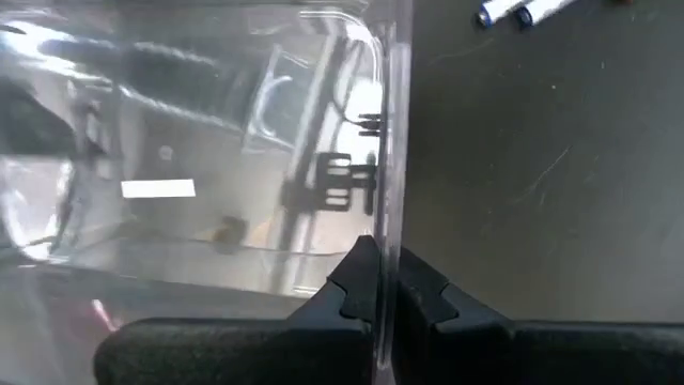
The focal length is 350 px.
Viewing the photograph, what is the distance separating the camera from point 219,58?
184mm

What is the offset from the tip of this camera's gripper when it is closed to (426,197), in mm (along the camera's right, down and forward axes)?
(37, -18, 89)

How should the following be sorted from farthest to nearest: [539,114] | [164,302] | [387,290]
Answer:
[164,302] > [539,114] > [387,290]

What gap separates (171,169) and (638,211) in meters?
0.264

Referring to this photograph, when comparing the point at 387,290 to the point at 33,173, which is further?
the point at 33,173

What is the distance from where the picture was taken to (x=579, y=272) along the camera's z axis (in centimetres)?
20.1

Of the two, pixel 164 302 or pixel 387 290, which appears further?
pixel 164 302

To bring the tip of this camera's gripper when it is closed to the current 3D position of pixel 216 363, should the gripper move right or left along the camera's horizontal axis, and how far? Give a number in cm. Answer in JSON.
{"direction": "left", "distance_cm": 2.3}

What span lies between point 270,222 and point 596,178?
18.3 centimetres

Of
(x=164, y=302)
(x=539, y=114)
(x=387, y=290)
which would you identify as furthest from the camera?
(x=164, y=302)

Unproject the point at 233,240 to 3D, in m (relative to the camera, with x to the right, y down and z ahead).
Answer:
(-0.066, 0.026, 0.206)

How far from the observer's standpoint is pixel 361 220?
19.6cm

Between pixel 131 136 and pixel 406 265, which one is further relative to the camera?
pixel 131 136

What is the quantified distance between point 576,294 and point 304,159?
179mm

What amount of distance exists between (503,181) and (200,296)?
0.194 meters

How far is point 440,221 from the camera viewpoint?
0.201m

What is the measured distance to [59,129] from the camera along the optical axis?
7.84 inches

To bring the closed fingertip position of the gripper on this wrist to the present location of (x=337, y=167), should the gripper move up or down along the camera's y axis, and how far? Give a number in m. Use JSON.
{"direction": "up", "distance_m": 0.035}

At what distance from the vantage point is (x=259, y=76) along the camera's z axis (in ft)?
0.605

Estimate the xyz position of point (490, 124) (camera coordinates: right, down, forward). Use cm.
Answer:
(7.8, -3.8, 18.5)

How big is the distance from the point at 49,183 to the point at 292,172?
0.150 meters

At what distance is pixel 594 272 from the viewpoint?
20.0 cm

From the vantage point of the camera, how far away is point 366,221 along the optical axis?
0.196 m

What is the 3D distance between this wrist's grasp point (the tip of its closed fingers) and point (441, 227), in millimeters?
103

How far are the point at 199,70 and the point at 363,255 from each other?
0.153 metres

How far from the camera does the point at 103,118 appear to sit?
0.642ft

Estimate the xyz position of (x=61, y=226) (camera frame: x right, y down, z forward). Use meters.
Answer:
(-0.178, 0.019, 0.215)
